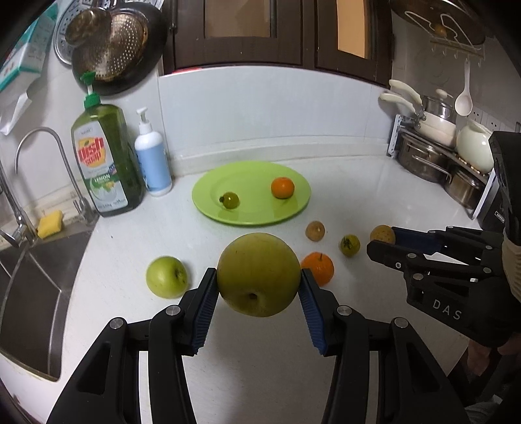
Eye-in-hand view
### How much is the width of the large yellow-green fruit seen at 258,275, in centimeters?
4.5 cm

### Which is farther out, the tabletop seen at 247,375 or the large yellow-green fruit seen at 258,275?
the tabletop

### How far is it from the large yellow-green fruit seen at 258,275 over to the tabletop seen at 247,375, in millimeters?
133 mm

